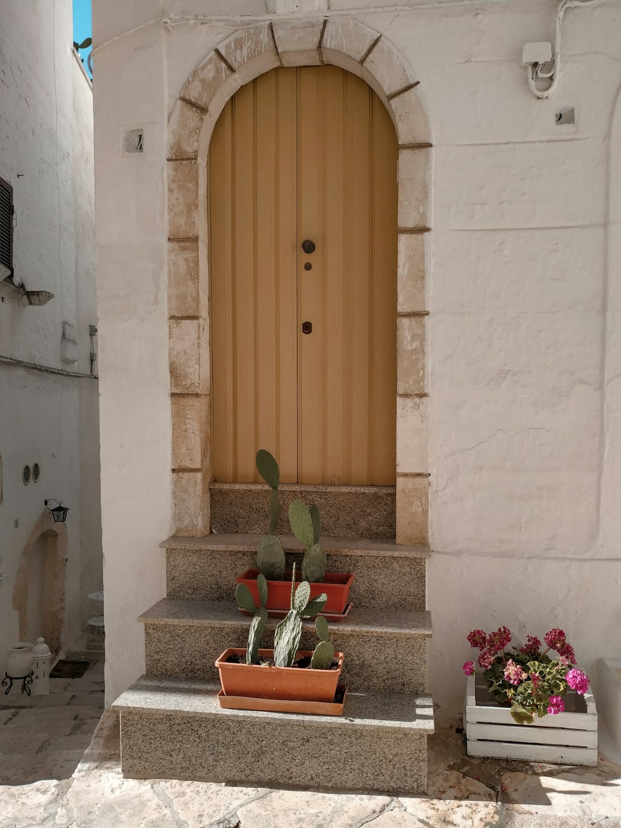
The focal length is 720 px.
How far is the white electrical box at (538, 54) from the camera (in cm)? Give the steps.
Edge pixels: (521, 53), (552, 53)
Physical size ≈ 13.2 cm
Size in the image = 552 − 521 = 31 px
Distance = focal length × physical size ÷ size in the image = 720 × 13.2 ÷ 31 = 306.6 cm
